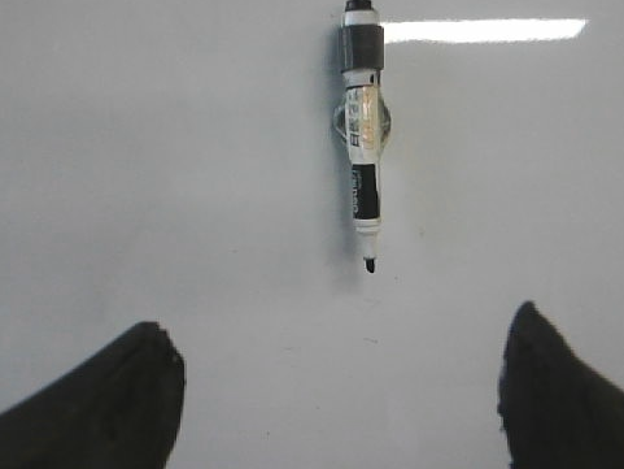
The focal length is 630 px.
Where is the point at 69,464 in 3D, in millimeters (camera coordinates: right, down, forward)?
(-30, 29, 82)

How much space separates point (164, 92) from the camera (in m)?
0.336

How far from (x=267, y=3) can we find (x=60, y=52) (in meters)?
0.108

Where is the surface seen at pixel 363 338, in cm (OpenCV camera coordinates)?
(3.0, 6.0, 37.1)

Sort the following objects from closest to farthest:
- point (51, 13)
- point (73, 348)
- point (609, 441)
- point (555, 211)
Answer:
point (609, 441), point (51, 13), point (555, 211), point (73, 348)

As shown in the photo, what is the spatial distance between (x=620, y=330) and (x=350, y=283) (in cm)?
16.1

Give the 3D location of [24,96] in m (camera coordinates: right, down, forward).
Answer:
(-0.148, -0.071, 0.337)

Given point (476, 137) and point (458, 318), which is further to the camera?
point (458, 318)

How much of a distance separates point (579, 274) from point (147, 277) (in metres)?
0.245

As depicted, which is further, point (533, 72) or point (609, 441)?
point (533, 72)

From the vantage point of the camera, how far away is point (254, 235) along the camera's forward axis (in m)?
0.355

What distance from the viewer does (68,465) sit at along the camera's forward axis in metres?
0.082

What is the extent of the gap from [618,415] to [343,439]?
32.3cm

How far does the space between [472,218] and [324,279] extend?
90mm

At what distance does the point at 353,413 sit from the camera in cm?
38.3

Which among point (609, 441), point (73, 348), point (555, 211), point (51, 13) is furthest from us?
point (73, 348)

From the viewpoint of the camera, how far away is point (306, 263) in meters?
0.359

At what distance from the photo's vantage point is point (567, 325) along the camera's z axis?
1.206ft

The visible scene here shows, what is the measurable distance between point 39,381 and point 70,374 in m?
0.314

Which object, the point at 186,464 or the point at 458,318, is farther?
the point at 186,464

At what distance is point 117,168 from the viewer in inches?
13.63

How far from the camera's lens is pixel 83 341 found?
1.220ft

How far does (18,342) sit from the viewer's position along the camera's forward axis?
37.2 centimetres
